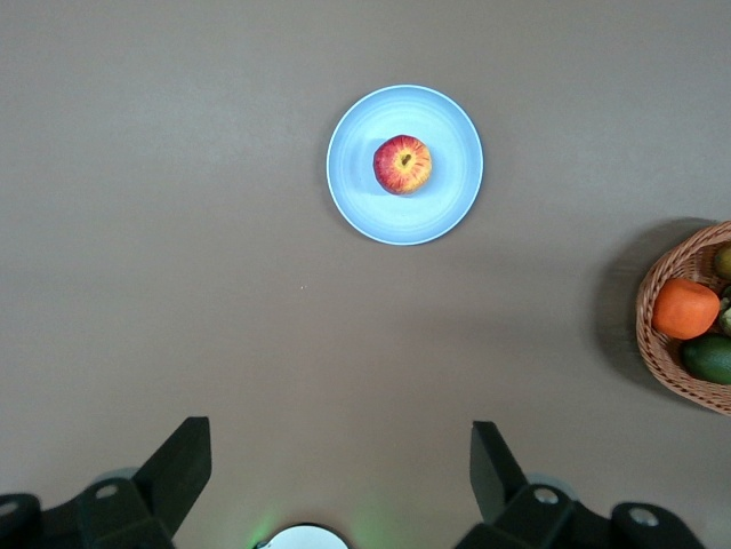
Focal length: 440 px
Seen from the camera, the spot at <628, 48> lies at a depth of 552 millimeters.
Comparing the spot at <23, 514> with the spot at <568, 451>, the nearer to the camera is the spot at <23, 514>.
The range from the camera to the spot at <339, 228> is 607 millimeters.
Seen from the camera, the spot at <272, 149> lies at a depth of 587 millimeters.
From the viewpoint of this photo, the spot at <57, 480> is 700 millimeters away.
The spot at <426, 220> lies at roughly 589 millimeters from the camera.
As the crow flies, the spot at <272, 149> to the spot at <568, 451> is 617 millimeters.
